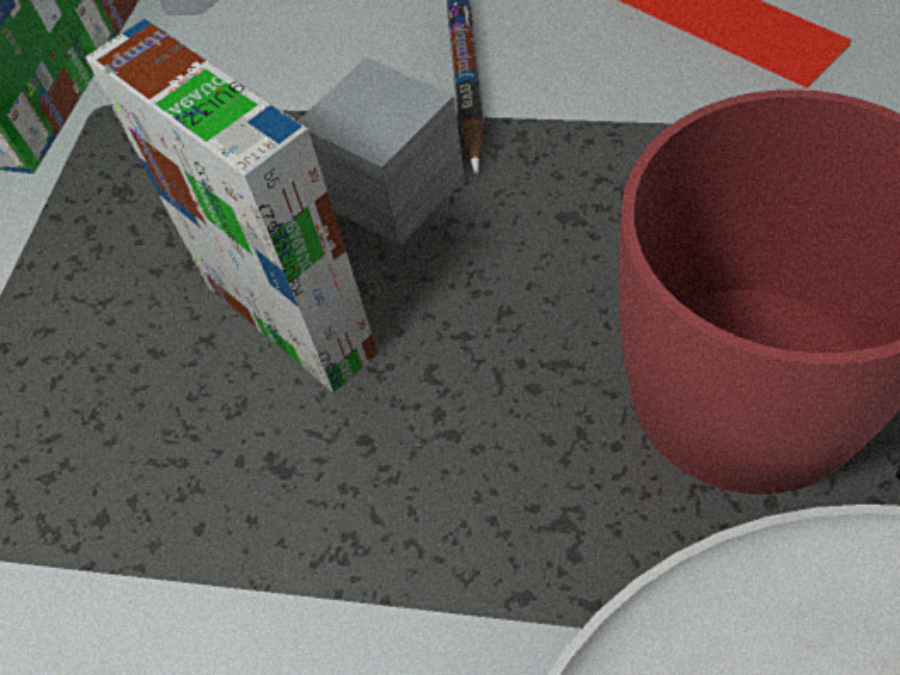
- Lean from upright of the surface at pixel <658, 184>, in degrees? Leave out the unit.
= 1
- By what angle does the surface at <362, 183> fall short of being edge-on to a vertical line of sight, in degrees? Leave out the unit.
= 0
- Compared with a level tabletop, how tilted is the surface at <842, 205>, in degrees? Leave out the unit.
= 86
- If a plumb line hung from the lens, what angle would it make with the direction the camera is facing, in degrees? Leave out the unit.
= 36
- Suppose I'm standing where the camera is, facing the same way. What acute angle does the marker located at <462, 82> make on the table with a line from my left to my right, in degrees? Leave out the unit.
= 86
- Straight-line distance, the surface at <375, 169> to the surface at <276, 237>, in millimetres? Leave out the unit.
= 86
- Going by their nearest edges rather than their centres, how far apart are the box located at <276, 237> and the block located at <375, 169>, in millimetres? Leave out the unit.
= 37
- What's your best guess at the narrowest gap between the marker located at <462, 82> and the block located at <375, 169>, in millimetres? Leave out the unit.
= 4
